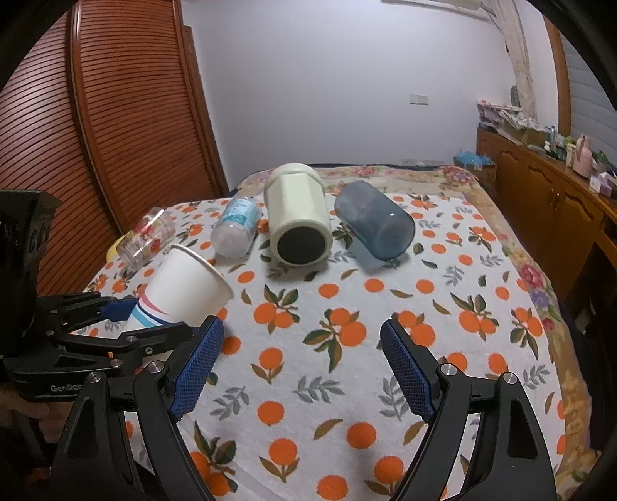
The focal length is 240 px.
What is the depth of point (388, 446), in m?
0.116
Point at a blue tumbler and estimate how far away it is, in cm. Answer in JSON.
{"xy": [376, 226], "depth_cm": 24.2}
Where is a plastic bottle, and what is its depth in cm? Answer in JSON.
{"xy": [235, 226], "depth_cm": 28.5}
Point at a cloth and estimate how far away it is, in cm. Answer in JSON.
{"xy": [347, 366], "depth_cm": 17.5}
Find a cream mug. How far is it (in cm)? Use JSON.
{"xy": [297, 220], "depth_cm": 23.8}
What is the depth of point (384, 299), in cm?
22.4
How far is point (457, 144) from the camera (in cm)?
167.3
